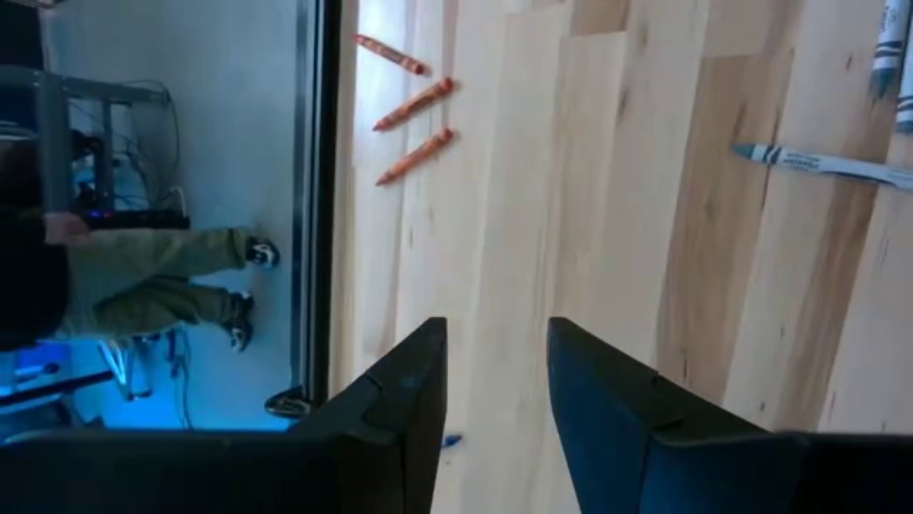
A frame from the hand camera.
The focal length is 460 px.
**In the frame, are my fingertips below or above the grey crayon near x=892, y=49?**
The fingertips appear below the grey crayon near x=892, y=49 in the frame.

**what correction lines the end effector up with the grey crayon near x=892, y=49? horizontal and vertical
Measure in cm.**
Go 18.5 cm right and 7.4 cm up.

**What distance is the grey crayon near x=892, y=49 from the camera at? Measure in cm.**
20.7 cm or so.

